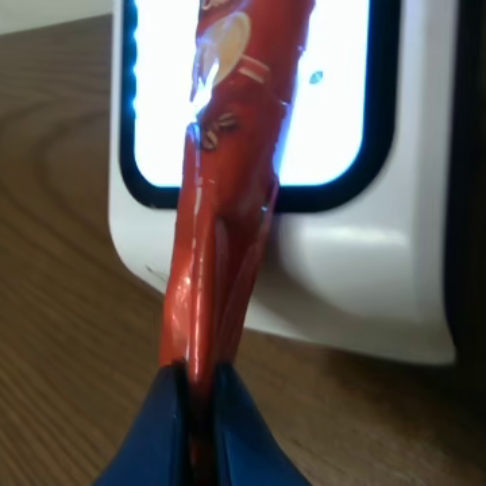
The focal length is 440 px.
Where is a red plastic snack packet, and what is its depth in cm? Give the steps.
Location: (251, 31)
Edges: (181, 187), (273, 205)
Apparent span = √((273 - 181)² + (205 - 187)²) = 94 px
True span ≈ 1.9 cm
Depth = focal length · true span / apparent span = 440 · 1.9 / 94 = 8.9 cm
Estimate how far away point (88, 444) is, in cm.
18.9
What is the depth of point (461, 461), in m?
0.112
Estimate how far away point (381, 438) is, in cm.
12.5
